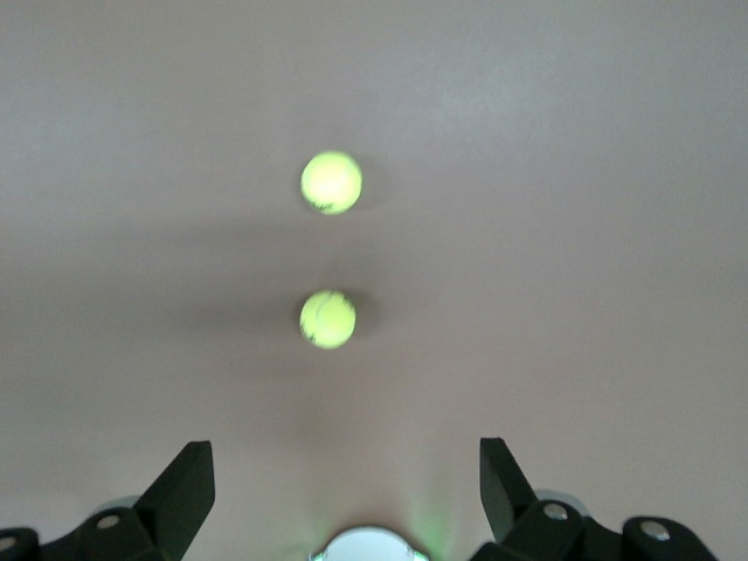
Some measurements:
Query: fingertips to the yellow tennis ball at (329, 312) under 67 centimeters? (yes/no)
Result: yes
